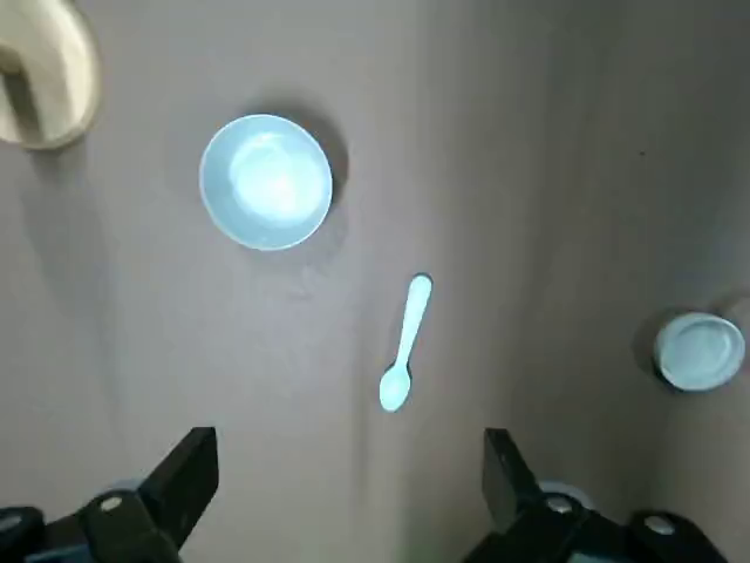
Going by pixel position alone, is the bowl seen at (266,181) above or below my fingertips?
Above
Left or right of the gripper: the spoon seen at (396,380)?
Right
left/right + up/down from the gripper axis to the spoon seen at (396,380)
0.024 metres right / 0.099 metres down
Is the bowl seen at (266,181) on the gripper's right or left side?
Left
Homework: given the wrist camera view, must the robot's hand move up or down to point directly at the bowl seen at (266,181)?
Up
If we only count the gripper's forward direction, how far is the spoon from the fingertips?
Around 0.349 metres
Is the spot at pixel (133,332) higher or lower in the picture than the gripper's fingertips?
Higher
